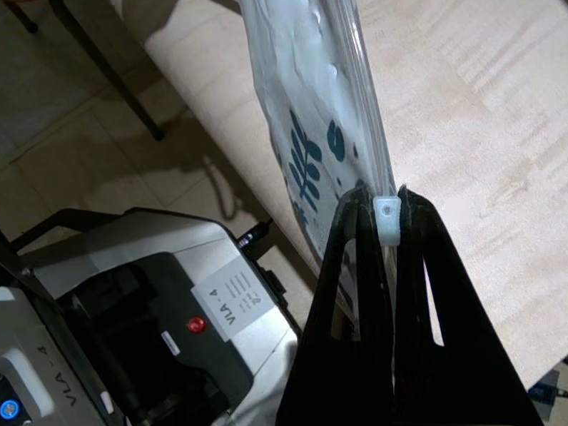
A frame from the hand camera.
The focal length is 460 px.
Between the surface at (295,42) and the surface at (244,369), the one closer to the camera is the surface at (295,42).
Of the surface at (322,126) and the surface at (527,268), the camera is farther from the surface at (527,268).
The depth of the surface at (404,112) is 0.251 m.
The 3D distance between the surface at (243,141) and the surface at (244,369) comes to 0.568 m.
Measured from the camera, the surface at (243,141) is 0.269 m away.
The distance from the camera to the surface at (387,90) comes out to 0.254 m.
